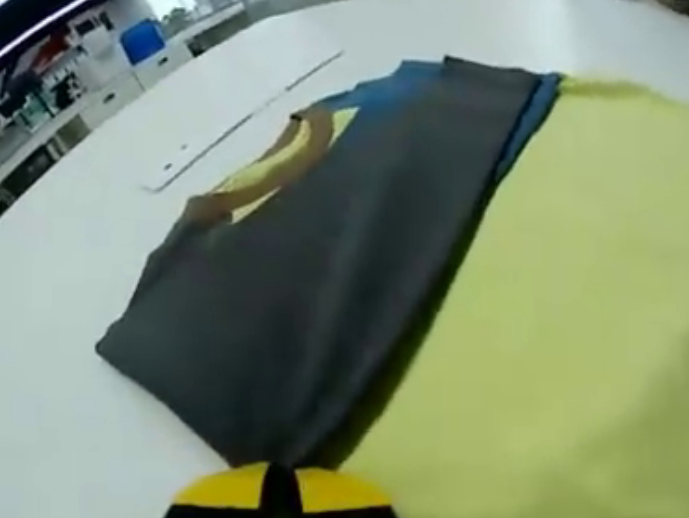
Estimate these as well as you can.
**What's the depth to the point at x=69, y=43?
[A] 8.061 meters
[B] 4.127 meters**
[B]

**Need depth of the point at x=41, y=67 from the camera.
[A] 1.981 meters
[B] 3.953 meters
[C] 7.888 meters**
[B]

**Is the point at x=539, y=43 less than 0.6 meters out from the lens?
[A] No
[B] Yes**
[B]

**Distance between the point at x=69, y=43 and the point at x=370, y=489 please
[A] 3.480 meters
[B] 1.837 meters
[C] 6.594 meters
[D] 12.495 meters**
[C]

**How far back from the point at x=370, y=489 is the point at x=151, y=463 along the optical axis?
[A] 0.024 meters
[B] 0.044 meters
[C] 0.013 meters
[D] 0.007 meters**
[B]

**Quick one: the point at x=541, y=296 nearer the lens than the point at x=357, y=10?
[A] Yes
[B] No**
[A]

